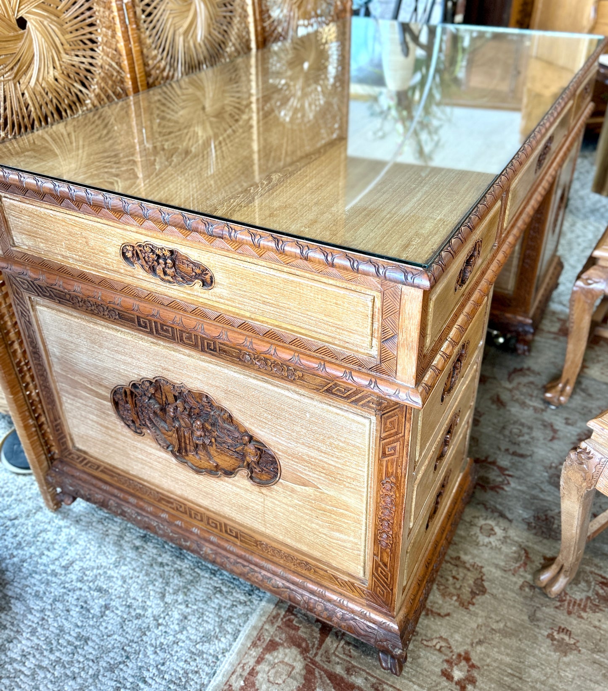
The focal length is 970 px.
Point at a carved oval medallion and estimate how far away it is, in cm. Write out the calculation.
Pixel: (194, 429)
Endpoints: (115, 386), (279, 476)
Apparent span = √((279 − 115)² + (476 − 386)²) = 187 px
Actual span ≈ 27.0 cm
Distance = focal length × actual span ÷ apparent span = 970 × 27.0 ÷ 187 = 140.1 cm
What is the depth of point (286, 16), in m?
1.903
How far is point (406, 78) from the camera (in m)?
1.698
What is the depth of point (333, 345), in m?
1.169
